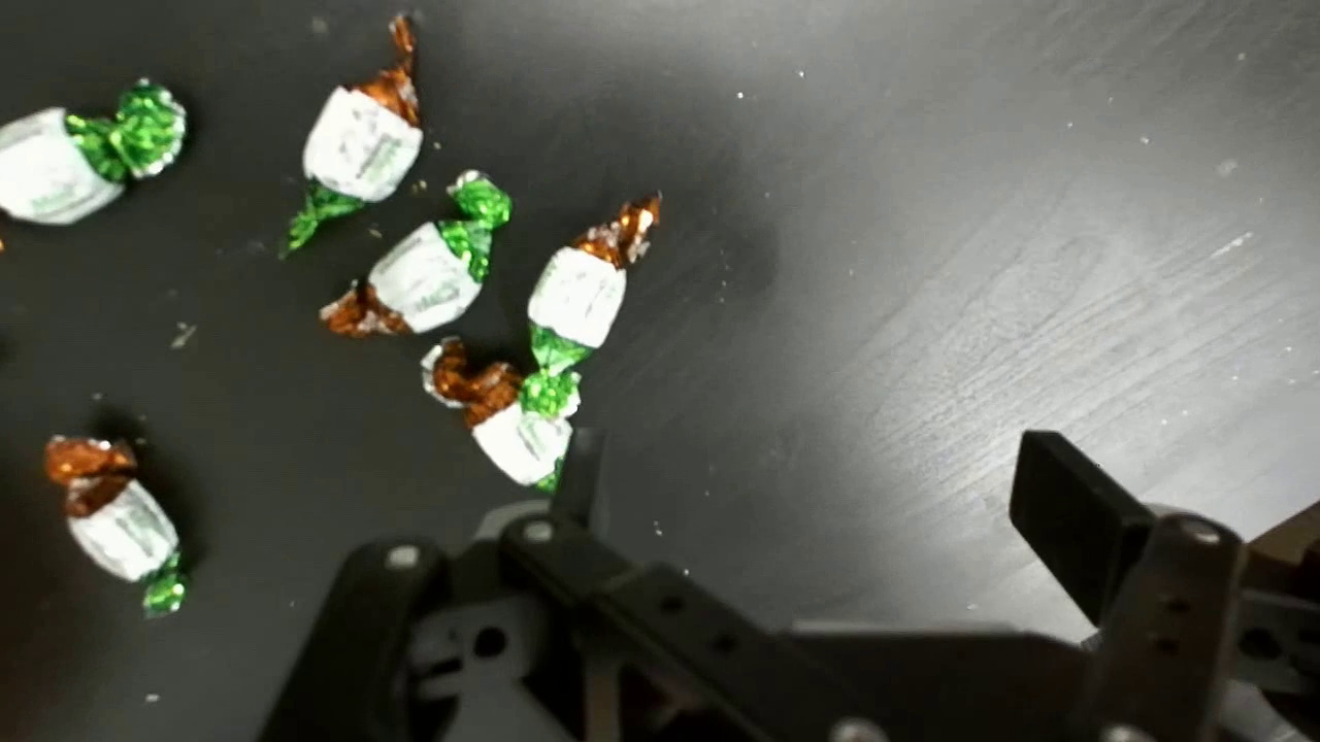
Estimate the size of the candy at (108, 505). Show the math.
Physical size ≈ 5.5 cm
Opposite edges: (71, 438), (168, 612)
Size in the image = √((168 - 71)² + (612 - 438)²) = 199 px
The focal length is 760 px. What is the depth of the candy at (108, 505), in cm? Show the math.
Distance = focal length · physical size / size in the image = 760 · 5.5 / 199 = 21.0 cm
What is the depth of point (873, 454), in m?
0.234
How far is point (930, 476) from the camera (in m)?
0.240
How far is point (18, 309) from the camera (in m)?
0.186
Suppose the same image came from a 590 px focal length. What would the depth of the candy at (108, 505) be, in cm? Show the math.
Distance = focal length · physical size / size in the image = 590 · 5.5 / 199 = 16.3 cm
